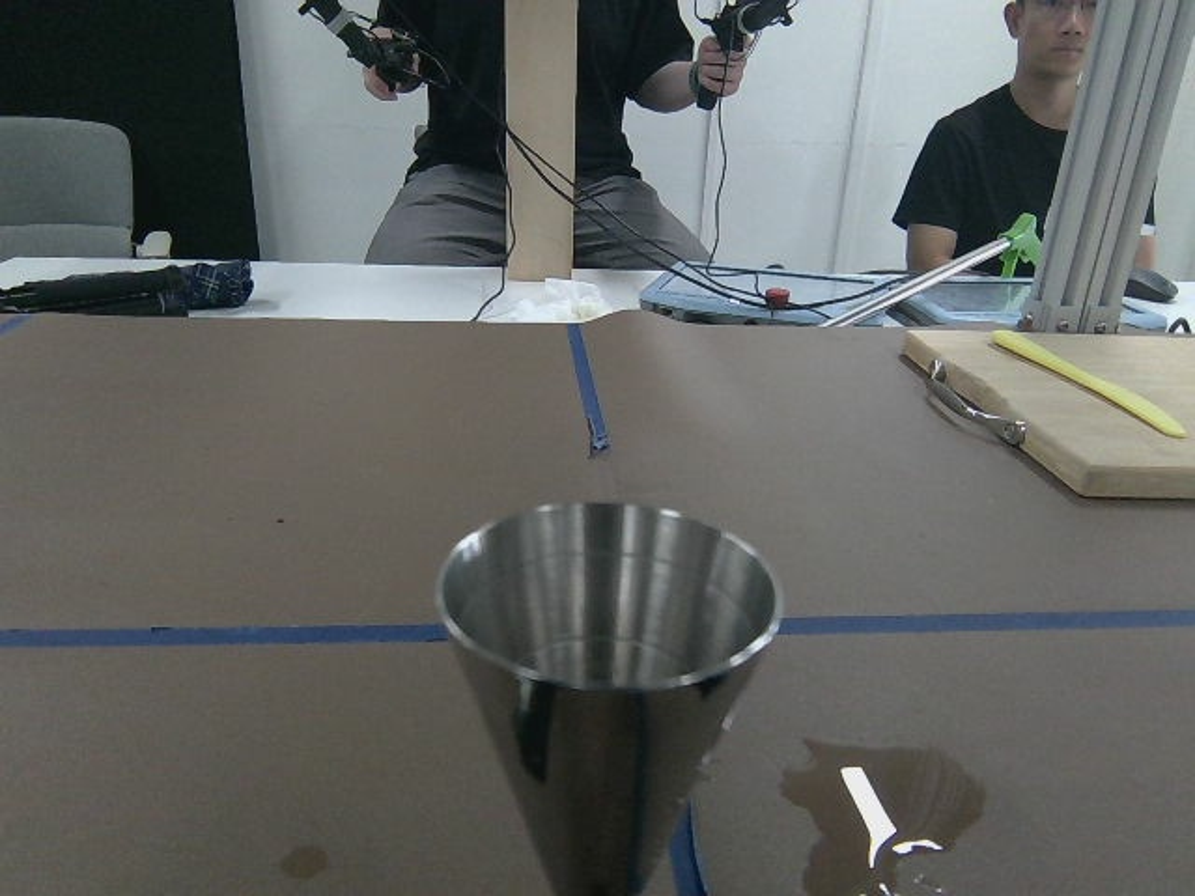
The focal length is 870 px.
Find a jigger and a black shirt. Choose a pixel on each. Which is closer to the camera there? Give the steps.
Jigger: at (611, 626), depth ≈ 14.7 cm
Black shirt: at (628, 38), depth ≈ 156.1 cm
Compare the depths: 14.7 < 156.1
Answer: jigger
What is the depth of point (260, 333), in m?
0.623
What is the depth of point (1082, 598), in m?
0.341
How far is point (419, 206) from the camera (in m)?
1.441
